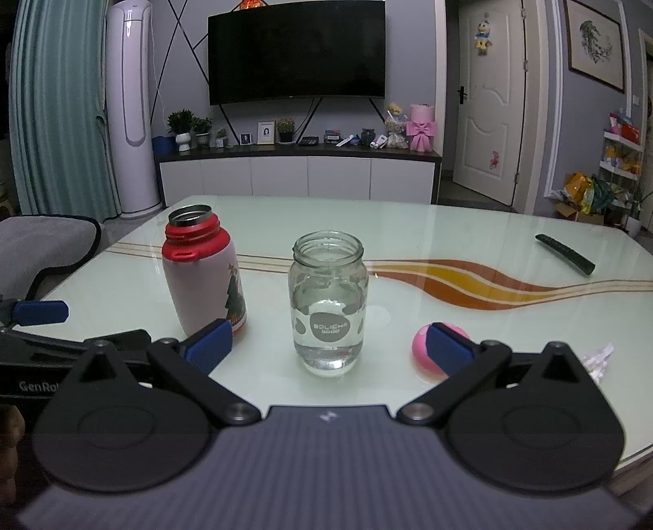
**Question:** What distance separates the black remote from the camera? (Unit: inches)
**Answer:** 17.4

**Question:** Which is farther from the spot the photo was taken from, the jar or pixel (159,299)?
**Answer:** pixel (159,299)

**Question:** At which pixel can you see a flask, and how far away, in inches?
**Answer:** (202,272), 10.0 inches

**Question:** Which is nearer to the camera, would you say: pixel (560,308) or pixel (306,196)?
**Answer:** pixel (560,308)

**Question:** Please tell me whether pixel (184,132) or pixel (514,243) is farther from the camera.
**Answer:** pixel (184,132)

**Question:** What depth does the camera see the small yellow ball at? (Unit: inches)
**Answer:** can't see any small yellow ball

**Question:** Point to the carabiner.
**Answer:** can't see any carabiner

